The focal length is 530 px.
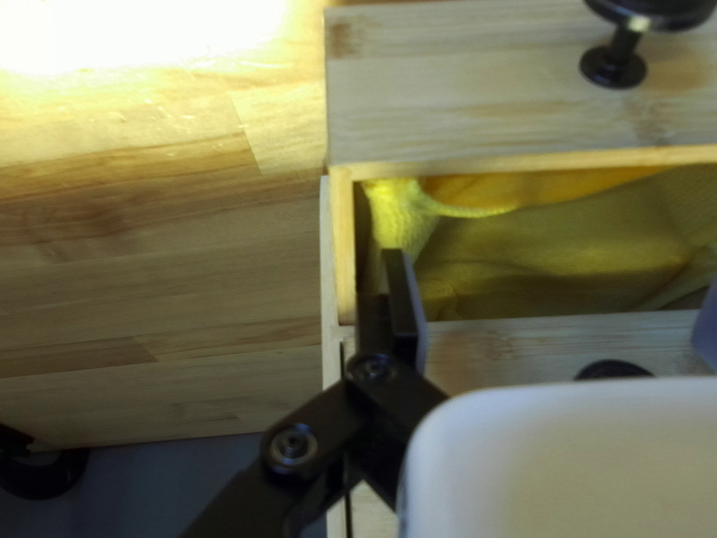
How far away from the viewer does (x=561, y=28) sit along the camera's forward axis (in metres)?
0.15

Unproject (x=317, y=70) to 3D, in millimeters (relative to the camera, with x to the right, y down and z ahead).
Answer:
(-15, -74, 196)

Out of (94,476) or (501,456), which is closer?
(501,456)

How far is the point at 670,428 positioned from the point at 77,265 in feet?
0.97

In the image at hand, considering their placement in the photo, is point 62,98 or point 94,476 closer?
point 62,98

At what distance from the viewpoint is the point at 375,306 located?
5.03 inches

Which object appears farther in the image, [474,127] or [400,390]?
[474,127]

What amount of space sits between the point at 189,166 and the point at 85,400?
327 mm

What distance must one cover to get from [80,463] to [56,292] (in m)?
0.37

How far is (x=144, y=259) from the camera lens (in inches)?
11.34

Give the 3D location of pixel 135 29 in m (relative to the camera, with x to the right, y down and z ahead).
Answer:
(-0.076, -0.082, 0.177)

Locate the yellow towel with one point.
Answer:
(527, 247)

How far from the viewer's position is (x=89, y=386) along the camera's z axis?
43.2cm

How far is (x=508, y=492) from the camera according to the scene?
6.5 cm

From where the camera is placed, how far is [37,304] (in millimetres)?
318

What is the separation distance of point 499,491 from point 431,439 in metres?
0.01

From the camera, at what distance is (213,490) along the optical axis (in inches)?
21.88

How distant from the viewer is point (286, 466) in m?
0.09
